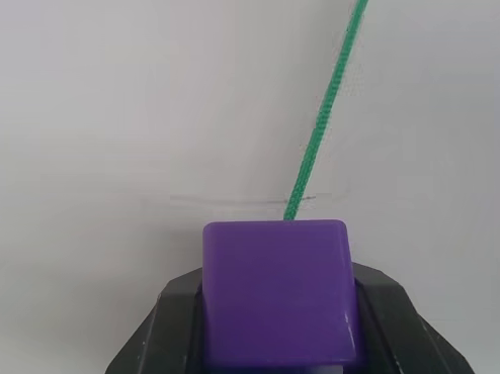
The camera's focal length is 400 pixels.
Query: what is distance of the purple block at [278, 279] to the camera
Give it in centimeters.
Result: Estimated at 7.3 centimeters.
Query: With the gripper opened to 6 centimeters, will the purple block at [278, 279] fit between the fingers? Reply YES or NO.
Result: YES
